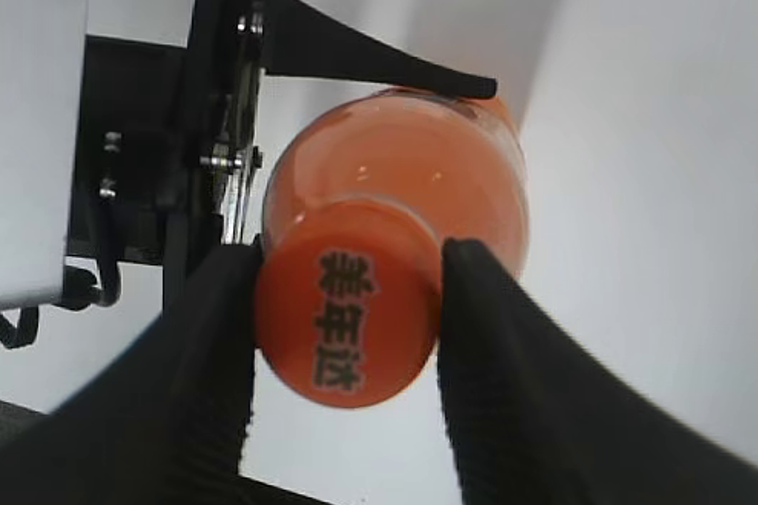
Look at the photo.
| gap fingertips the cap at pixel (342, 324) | 6 mm |
